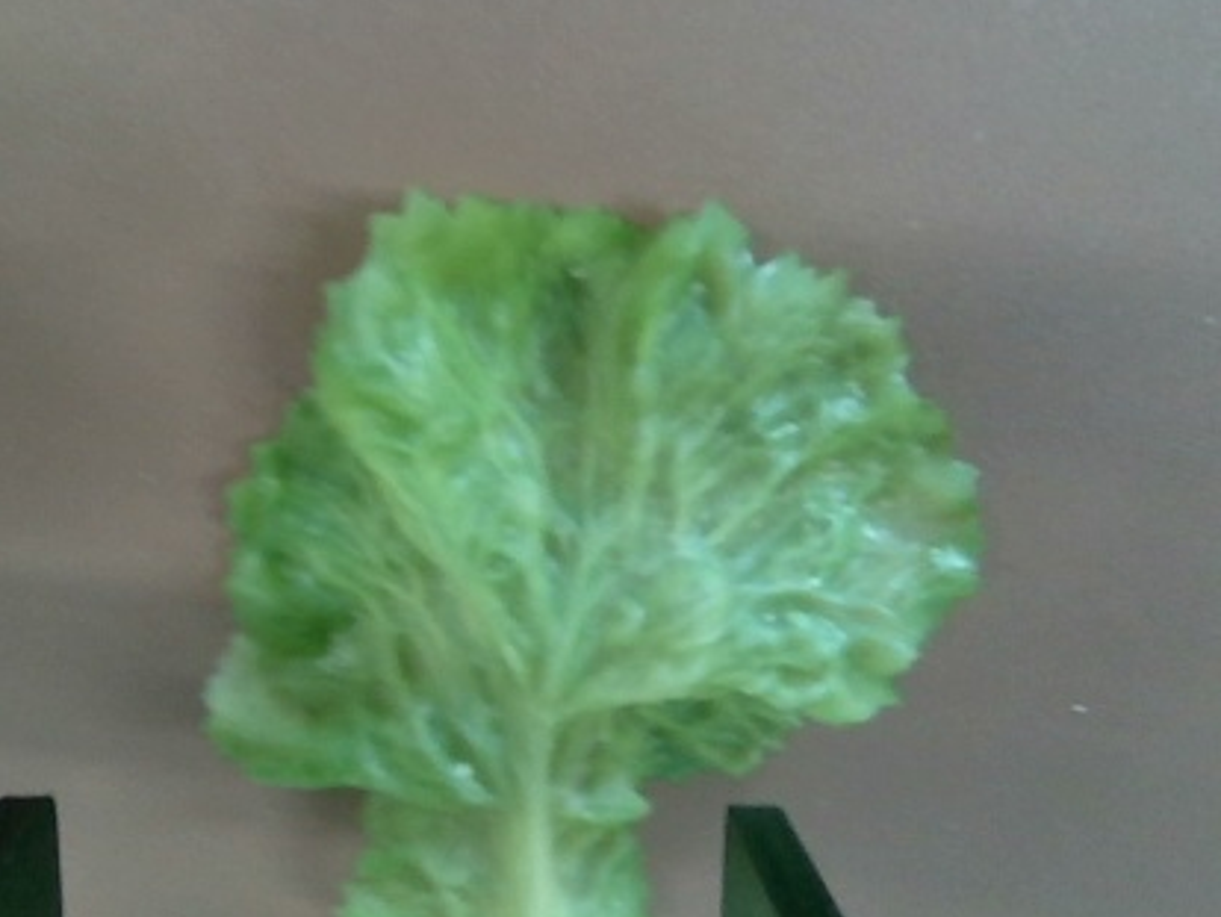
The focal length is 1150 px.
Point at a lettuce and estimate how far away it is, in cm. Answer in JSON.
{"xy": [609, 505], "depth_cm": 16.7}
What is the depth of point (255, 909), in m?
0.218
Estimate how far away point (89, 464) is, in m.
0.186
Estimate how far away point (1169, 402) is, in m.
0.188
